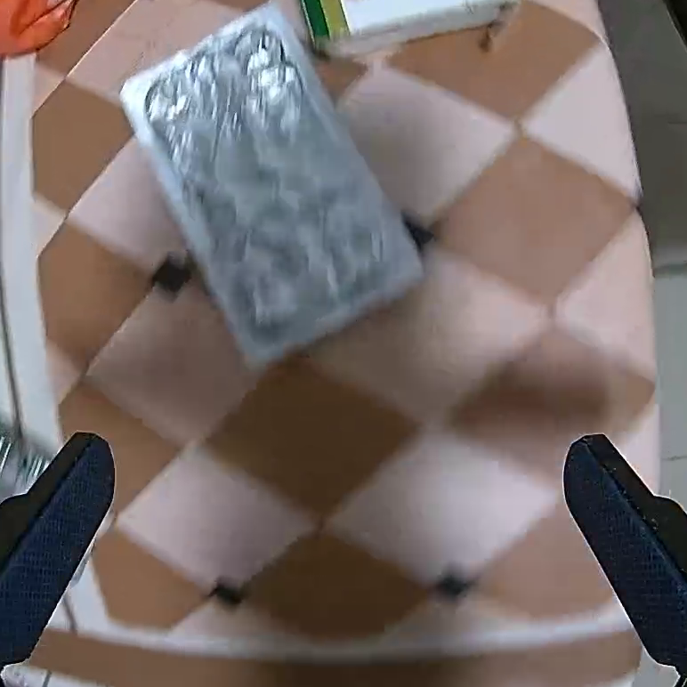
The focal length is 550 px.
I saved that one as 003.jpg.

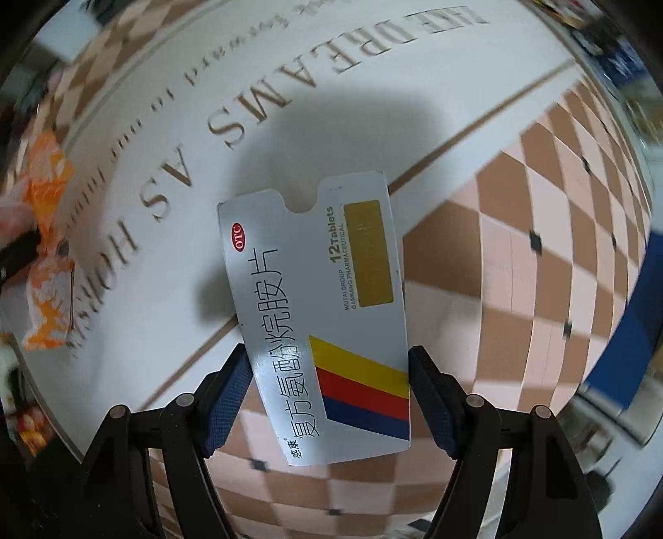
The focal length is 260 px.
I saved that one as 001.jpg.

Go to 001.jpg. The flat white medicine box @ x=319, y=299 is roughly 6.2 cm across.
